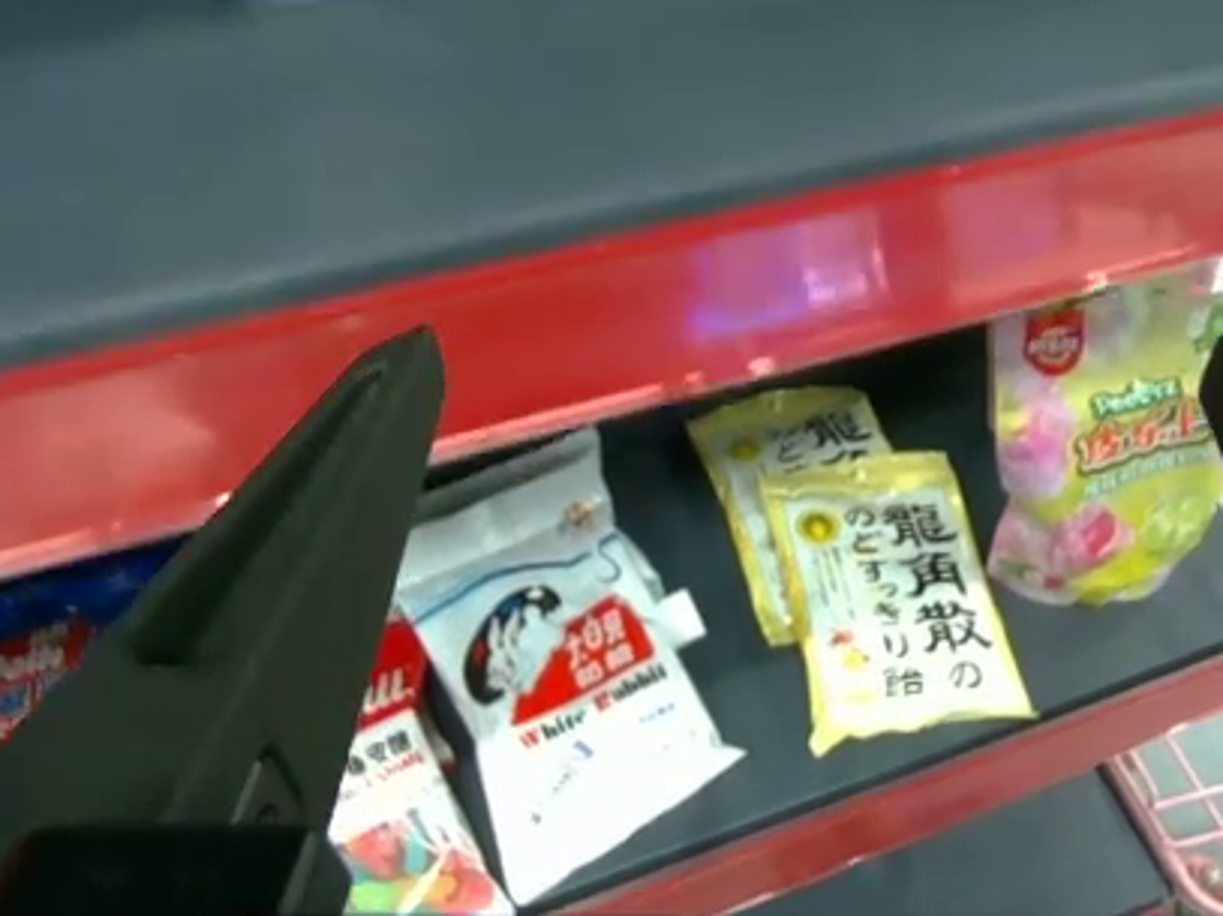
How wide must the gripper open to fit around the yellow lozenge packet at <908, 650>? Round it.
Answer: around 0.12 metres
